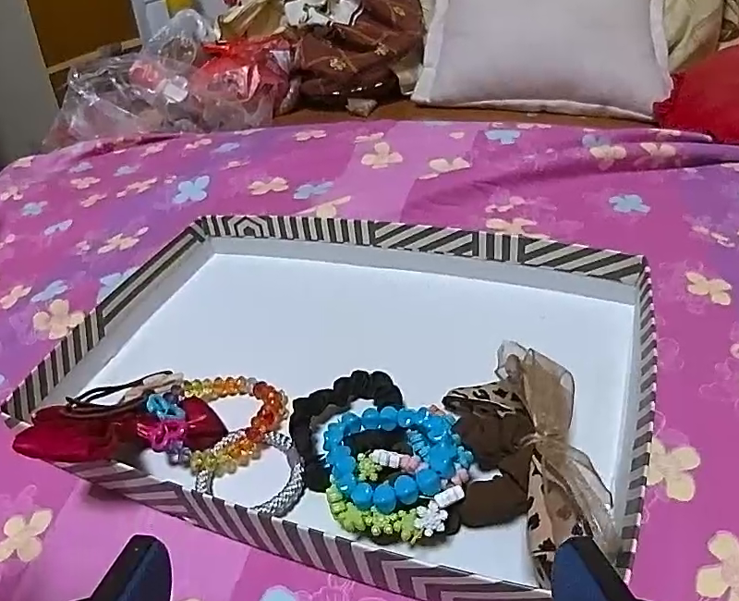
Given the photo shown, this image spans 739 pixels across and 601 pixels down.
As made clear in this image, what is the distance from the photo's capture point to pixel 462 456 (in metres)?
0.228

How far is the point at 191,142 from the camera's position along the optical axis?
2.528 feet

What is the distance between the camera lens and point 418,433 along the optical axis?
0.247 m

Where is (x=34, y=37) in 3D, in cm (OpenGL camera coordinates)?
(-88.3, 75.7, -124.1)

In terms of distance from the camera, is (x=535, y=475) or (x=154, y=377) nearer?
(x=535, y=475)

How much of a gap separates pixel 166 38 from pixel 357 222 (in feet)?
2.703

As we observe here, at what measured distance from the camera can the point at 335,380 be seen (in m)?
0.295

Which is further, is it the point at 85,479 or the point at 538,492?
the point at 85,479

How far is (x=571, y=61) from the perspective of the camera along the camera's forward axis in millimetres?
786

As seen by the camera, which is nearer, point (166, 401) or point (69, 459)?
point (69, 459)

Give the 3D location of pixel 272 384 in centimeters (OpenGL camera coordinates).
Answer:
(-5.5, -4.7, -31.8)

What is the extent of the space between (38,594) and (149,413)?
0.110 metres

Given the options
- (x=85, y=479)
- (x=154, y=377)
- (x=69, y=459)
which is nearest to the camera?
(x=69, y=459)

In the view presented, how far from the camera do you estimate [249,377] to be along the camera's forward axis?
32.5cm

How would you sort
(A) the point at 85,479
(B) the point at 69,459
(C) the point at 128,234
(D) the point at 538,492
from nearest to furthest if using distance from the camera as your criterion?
(D) the point at 538,492 → (B) the point at 69,459 → (A) the point at 85,479 → (C) the point at 128,234

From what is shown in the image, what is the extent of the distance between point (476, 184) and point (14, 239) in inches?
20.90

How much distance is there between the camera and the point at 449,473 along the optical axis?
21.7cm

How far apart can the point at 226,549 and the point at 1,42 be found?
66.30 inches

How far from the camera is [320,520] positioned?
236mm

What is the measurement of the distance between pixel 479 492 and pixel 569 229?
27.8 cm

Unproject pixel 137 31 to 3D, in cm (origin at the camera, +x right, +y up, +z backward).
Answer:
(-54.1, 66.8, -118.6)

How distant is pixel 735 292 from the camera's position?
0.346 meters

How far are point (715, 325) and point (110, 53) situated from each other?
107.6 cm
